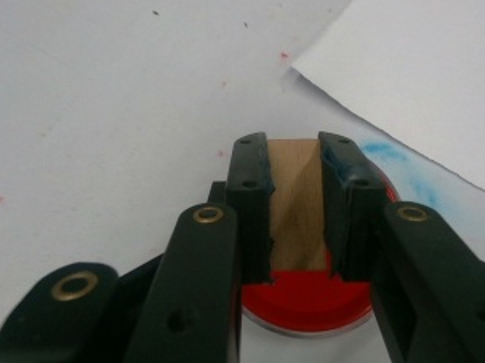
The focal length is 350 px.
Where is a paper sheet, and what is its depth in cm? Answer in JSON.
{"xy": [472, 72], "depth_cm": 16.5}
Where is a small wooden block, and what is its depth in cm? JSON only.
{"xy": [295, 203], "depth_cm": 10.0}
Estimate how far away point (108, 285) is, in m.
0.06
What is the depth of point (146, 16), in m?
0.19
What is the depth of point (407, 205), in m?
0.08
